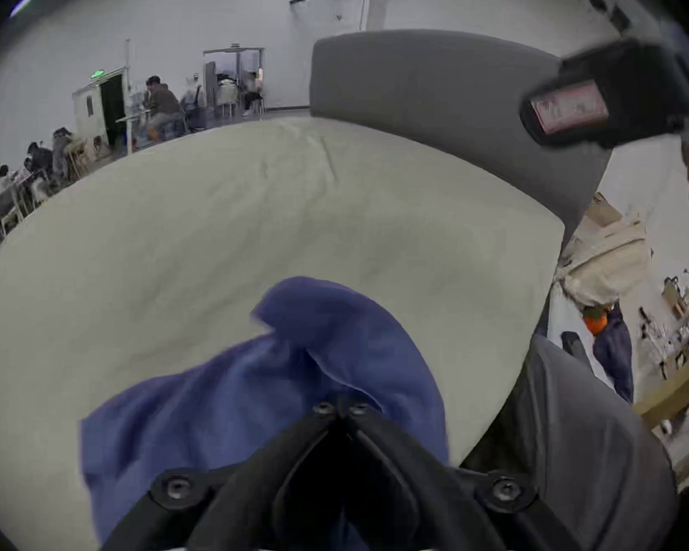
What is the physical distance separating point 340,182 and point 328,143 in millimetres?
325

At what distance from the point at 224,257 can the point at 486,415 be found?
295 mm

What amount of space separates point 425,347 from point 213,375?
15.9cm

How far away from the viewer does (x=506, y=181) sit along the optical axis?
0.63 m

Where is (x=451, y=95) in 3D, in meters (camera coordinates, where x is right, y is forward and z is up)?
(0.374, 0.621, 0.638)

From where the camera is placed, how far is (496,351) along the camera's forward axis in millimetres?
185

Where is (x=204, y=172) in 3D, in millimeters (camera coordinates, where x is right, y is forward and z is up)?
(-311, 442, 235)

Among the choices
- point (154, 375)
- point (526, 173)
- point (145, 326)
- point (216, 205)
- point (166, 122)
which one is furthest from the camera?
point (166, 122)

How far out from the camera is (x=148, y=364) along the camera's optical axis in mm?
143

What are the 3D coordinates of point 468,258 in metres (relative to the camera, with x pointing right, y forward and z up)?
(0.163, 0.284, 0.023)

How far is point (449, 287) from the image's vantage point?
24.2 centimetres

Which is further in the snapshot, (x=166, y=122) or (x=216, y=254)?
(x=166, y=122)

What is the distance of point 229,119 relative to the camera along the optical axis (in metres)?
4.67

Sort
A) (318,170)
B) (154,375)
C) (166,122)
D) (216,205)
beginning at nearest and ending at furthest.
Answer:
(154,375) < (216,205) < (318,170) < (166,122)

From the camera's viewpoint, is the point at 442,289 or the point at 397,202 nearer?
the point at 442,289

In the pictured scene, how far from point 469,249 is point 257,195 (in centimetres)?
33.2

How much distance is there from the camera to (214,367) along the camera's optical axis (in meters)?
0.11

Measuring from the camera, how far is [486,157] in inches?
25.52

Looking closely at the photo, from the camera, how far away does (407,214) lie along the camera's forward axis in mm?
349

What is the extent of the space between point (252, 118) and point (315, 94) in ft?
16.88

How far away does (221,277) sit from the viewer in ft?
0.72

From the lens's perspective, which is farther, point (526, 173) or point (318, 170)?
point (526, 173)

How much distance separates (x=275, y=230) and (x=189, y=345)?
0.17 metres
